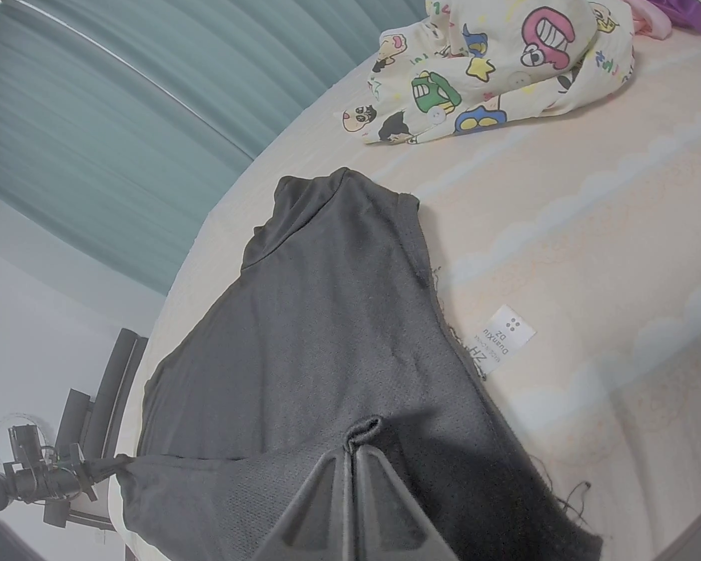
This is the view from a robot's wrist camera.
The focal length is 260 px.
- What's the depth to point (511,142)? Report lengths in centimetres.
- about 15.3 centimetres
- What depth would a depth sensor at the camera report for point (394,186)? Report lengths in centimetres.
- about 21.3 centimetres
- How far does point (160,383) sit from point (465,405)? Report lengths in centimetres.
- about 50.4 centimetres
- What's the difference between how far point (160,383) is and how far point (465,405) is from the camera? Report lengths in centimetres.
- about 28.8 centimetres
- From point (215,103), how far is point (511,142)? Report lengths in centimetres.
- about 161.5 centimetres
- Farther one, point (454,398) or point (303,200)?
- point (303,200)
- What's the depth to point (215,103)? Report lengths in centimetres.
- about 119.8 centimetres
